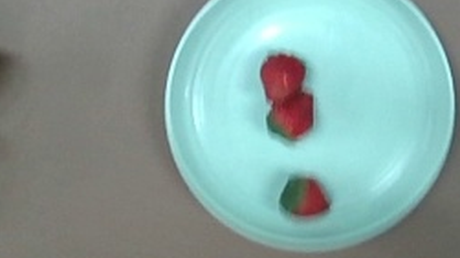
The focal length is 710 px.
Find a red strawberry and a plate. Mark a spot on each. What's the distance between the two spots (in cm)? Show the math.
Red strawberry: pixel (305, 198), depth ≈ 49.2 cm
Plate: pixel (367, 43), depth ≈ 50.2 cm
Difference across the image ≈ 11.7 cm
Depth difference = 50.2 - 49.2 = 1.0 cm
Total distance = sqrt(difference across the image^2 + depth difference^2) = sqrt(11.7^2 + 1.0^2) = 11.7 cm
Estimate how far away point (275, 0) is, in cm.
49.4
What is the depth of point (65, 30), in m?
0.51
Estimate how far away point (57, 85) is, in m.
0.51
